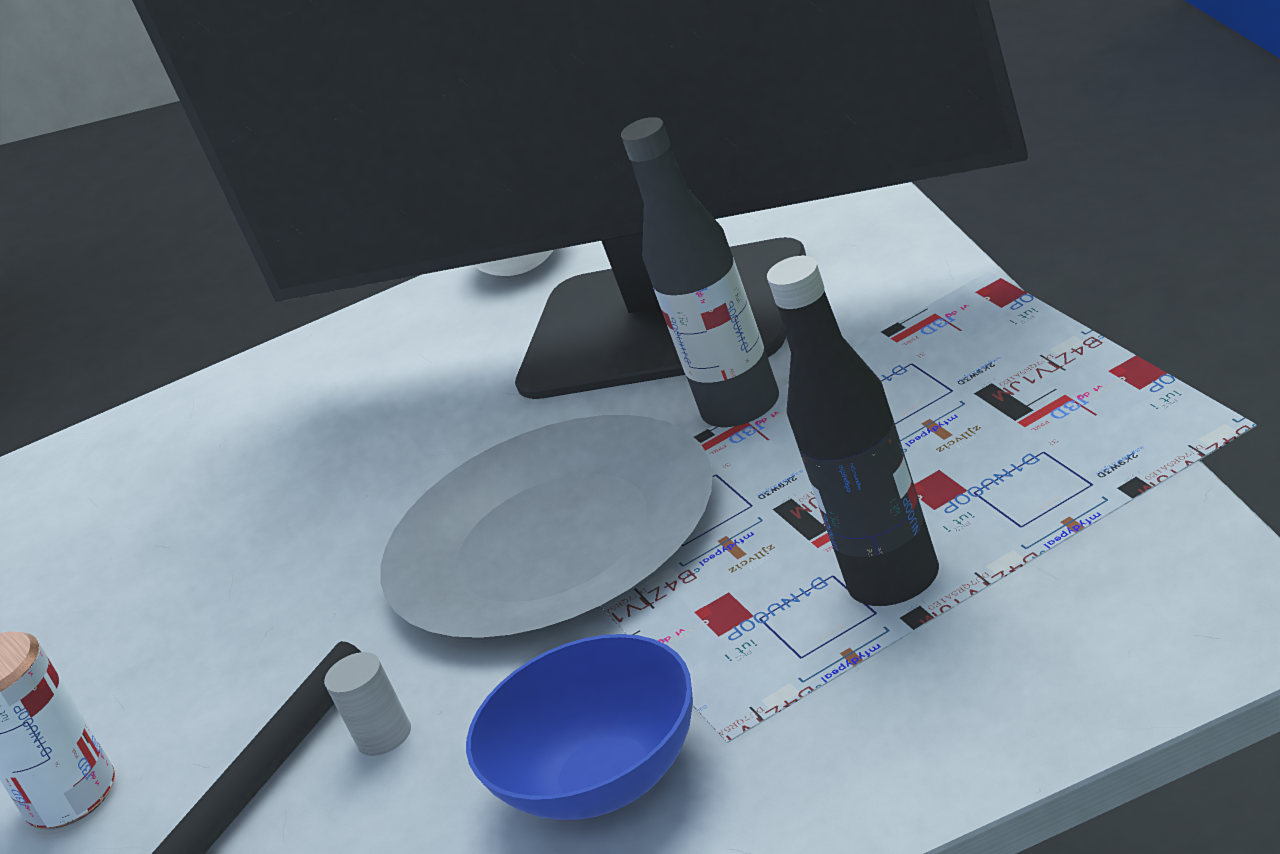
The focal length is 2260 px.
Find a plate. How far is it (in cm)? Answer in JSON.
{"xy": [546, 526], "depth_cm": 159.1}
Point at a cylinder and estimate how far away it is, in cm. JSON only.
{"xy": [367, 703], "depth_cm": 142.4}
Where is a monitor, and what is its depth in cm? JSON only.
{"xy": [537, 147], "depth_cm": 170.8}
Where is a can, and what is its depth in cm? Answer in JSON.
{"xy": [46, 740], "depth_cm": 145.5}
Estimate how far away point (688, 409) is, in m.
1.668
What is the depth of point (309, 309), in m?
3.705
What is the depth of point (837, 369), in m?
1.325
